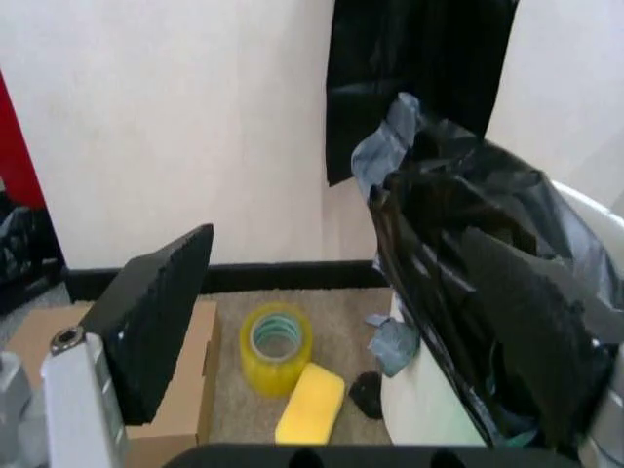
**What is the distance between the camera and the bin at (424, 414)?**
Approximately 14.3 inches.

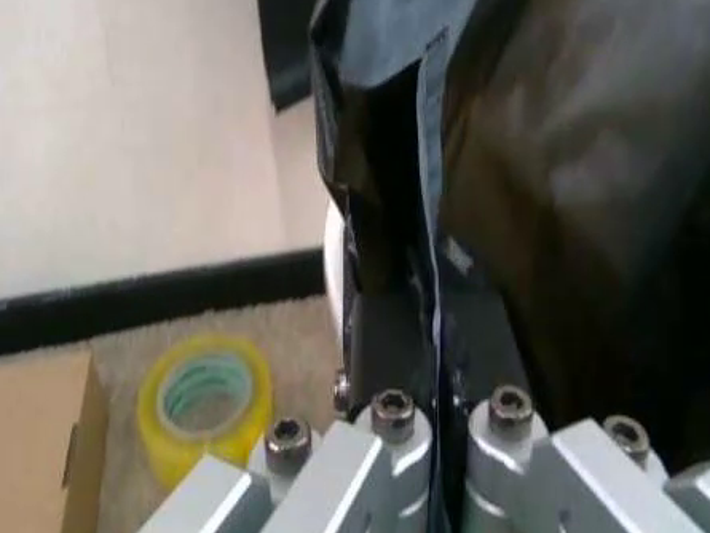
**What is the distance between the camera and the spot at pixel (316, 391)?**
Approximately 21.7 inches.

